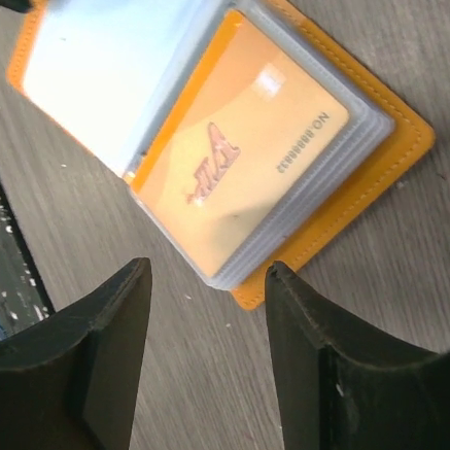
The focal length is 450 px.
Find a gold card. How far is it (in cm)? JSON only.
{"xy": [256, 117], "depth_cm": 14.8}
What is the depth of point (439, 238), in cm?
14.8
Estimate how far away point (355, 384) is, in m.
0.053
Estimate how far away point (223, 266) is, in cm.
17.3
